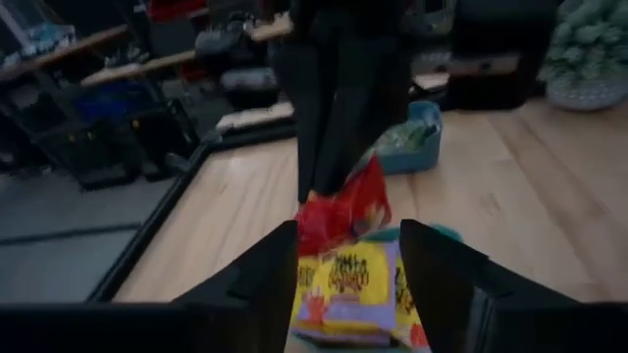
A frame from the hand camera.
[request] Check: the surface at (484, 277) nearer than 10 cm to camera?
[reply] Yes
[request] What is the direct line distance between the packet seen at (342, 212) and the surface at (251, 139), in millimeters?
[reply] 534 mm
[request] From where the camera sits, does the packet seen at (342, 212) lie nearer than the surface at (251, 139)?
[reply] Yes
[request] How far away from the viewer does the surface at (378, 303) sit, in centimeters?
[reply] 24.5 cm
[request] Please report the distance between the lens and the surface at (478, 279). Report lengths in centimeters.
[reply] 6.4 cm
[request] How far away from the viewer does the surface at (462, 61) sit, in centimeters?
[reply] 15.2 cm
